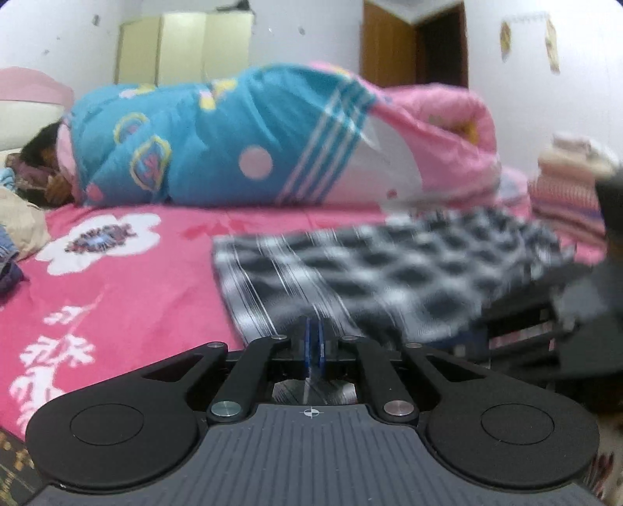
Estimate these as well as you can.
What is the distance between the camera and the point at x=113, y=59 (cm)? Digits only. 136.4
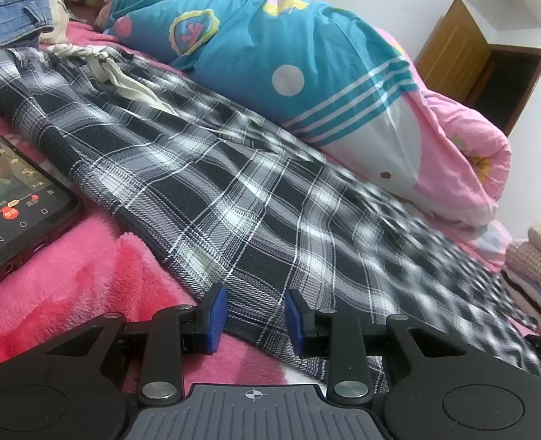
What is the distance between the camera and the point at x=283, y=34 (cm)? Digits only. 53.9
